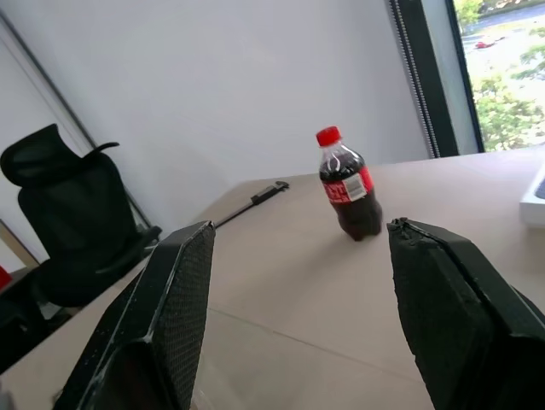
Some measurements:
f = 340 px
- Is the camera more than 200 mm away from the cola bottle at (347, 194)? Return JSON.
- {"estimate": true}
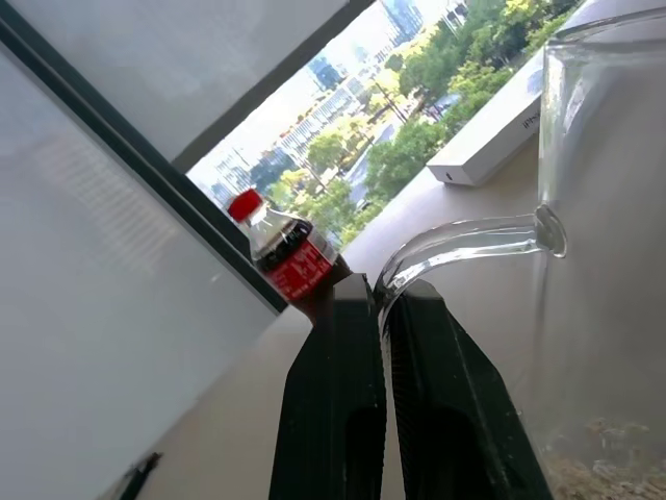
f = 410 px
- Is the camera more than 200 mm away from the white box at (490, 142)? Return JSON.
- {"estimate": true}
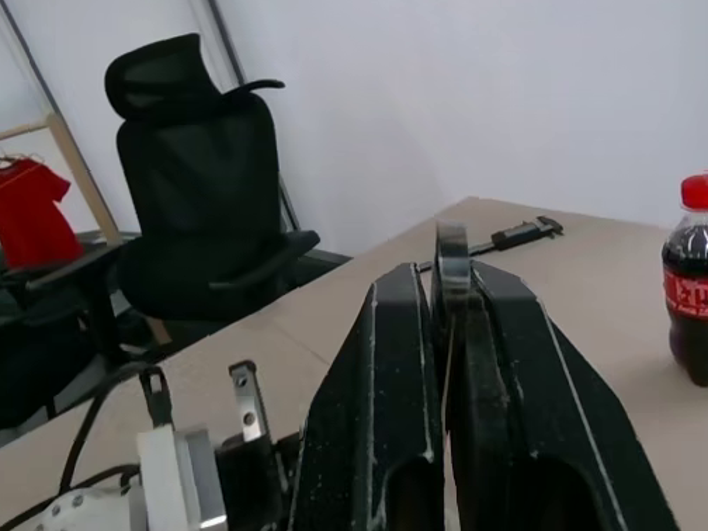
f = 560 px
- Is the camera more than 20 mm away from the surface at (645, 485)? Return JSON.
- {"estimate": true}
